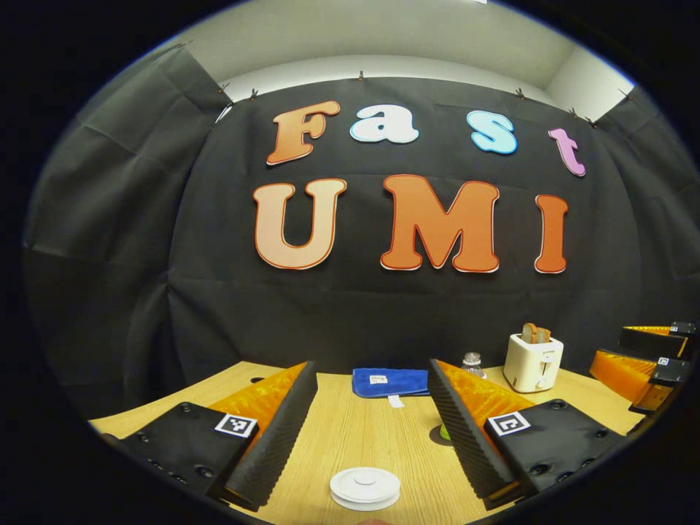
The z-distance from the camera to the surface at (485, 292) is 60.1 cm.
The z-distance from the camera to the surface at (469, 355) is 30.9 cm.
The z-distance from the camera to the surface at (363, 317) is 68.3 cm.
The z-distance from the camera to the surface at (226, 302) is 71.2 cm.
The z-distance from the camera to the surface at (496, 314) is 58.0 cm.
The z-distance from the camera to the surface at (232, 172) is 70.8 cm.
